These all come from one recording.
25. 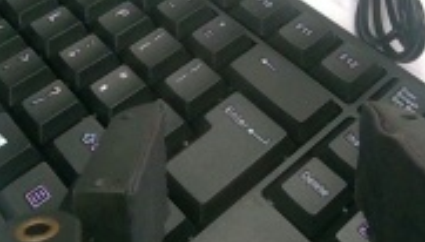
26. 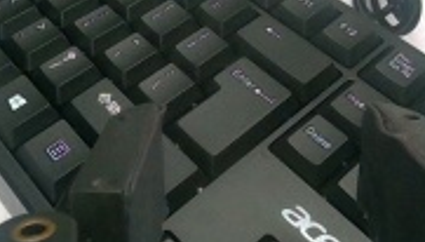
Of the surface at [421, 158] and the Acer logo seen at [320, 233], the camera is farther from the Acer logo seen at [320, 233].
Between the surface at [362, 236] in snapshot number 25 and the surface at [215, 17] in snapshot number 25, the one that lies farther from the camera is the surface at [215, 17] in snapshot number 25.
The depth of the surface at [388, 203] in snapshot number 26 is 3.5 in.
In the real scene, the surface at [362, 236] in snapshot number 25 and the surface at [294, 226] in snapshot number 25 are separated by 0.7 in, point to point.
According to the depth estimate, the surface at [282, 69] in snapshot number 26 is 6.4 in from the camera.
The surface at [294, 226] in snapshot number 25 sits 5.4 in from the camera.
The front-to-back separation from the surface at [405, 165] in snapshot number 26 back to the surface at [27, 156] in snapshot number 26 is 2.6 in.
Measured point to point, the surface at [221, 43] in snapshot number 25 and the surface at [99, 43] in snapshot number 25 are 1.6 in apart.
